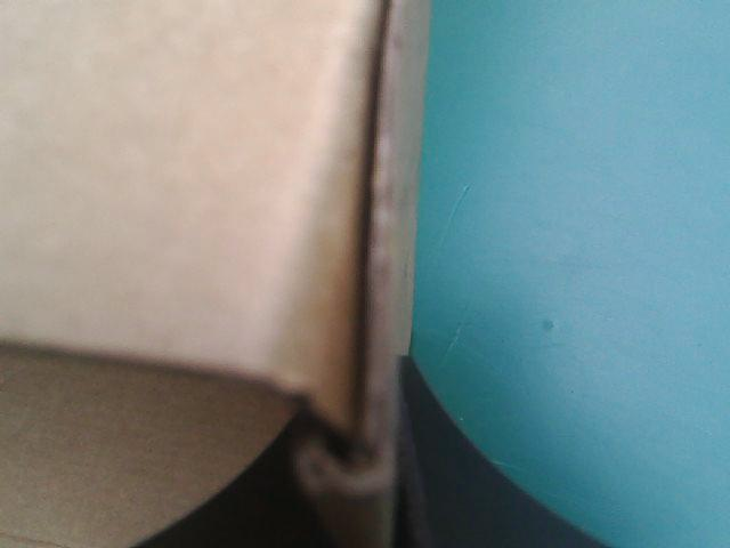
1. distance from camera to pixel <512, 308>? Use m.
0.222 m or so.
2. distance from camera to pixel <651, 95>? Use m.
0.232 m or so.
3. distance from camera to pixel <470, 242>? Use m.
0.236 m or so.
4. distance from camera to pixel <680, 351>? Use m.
0.200 m or so.
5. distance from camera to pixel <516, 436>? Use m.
0.207 m or so.
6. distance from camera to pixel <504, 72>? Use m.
0.257 m or so.
